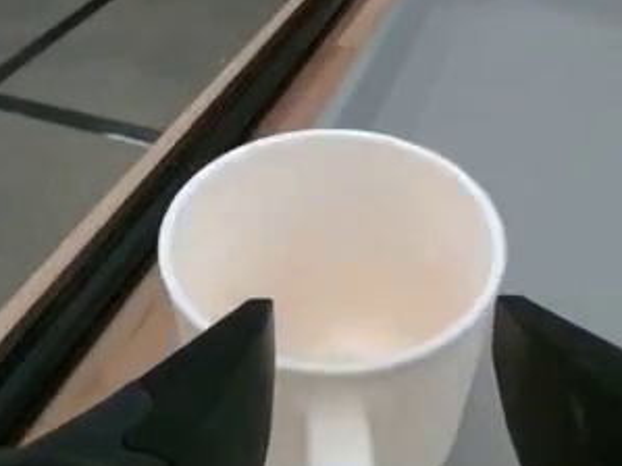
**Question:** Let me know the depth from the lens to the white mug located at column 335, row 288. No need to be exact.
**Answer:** 224 millimetres

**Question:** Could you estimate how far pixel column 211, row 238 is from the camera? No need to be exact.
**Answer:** 190 millimetres

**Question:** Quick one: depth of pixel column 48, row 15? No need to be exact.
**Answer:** 2451 millimetres

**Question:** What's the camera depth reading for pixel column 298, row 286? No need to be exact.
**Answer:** 222 millimetres

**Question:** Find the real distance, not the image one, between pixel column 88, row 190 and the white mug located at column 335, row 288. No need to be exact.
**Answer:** 1601 millimetres

